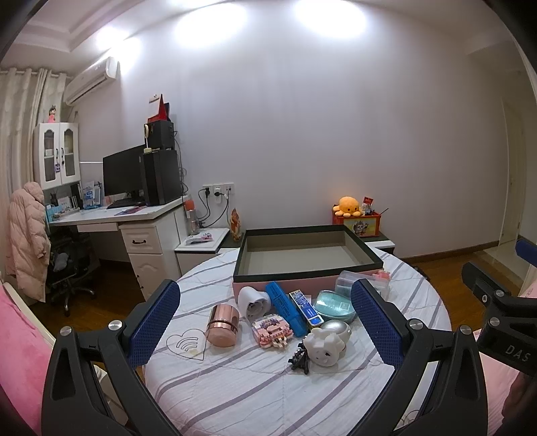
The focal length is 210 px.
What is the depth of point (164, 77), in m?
1.300
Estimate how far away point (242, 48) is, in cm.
120.3
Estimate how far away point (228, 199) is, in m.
1.552
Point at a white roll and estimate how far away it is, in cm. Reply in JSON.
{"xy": [254, 303], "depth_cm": 30.3}
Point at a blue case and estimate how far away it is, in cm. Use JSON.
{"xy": [280, 300], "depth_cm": 30.8}
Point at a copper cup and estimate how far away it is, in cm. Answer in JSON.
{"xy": [222, 324], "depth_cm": 25.6}
